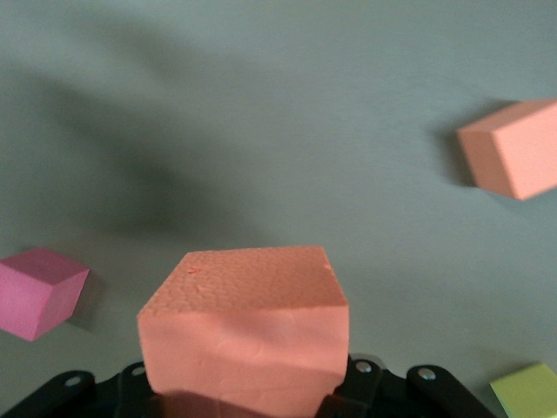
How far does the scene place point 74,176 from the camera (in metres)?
0.34

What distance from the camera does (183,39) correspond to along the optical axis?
0.30m

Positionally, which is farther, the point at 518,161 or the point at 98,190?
the point at 98,190

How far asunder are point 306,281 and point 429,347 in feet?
1.03

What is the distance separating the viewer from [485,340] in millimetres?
352

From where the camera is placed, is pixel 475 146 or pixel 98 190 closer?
pixel 475 146

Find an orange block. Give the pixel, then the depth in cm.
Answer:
[245,327], 9.4 cm

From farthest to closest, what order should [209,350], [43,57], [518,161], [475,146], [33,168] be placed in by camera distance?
[33,168], [43,57], [475,146], [518,161], [209,350]

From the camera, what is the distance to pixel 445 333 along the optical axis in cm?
35.3

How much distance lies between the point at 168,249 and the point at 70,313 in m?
0.14

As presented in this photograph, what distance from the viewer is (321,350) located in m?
0.10

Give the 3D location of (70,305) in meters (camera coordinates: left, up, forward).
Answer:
(0.228, -0.103, 0.361)

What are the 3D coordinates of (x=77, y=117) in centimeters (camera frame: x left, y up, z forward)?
(19.9, 9.0, 32.7)

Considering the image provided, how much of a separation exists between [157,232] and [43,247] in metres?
0.14

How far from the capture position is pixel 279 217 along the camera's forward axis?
1.100 feet

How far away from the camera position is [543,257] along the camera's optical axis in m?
0.33

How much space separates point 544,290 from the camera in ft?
1.10

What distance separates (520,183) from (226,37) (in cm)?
27.2
